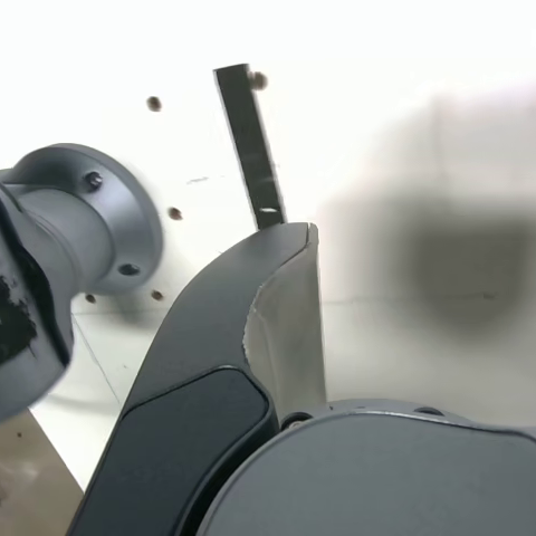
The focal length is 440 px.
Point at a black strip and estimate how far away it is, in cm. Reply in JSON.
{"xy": [232, 78], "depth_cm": 23.1}
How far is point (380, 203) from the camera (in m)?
0.249
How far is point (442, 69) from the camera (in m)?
0.210
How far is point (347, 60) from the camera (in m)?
0.216
